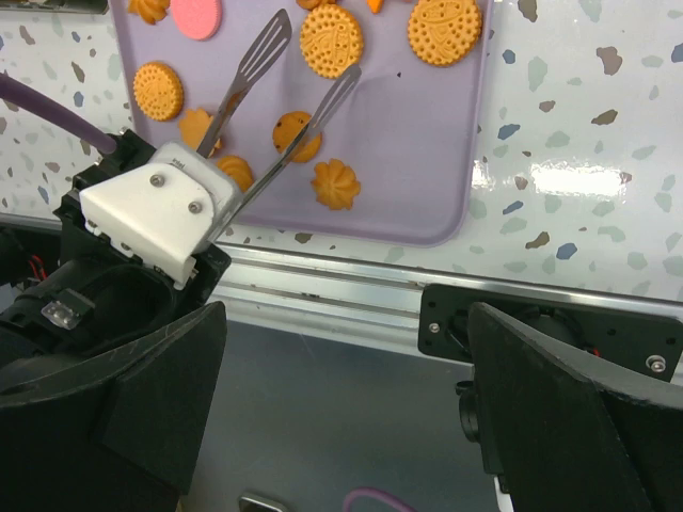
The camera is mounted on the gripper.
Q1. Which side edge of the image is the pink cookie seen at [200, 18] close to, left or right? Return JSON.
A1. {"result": "left"}

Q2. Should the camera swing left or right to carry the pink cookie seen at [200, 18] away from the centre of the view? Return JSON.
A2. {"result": "right"}

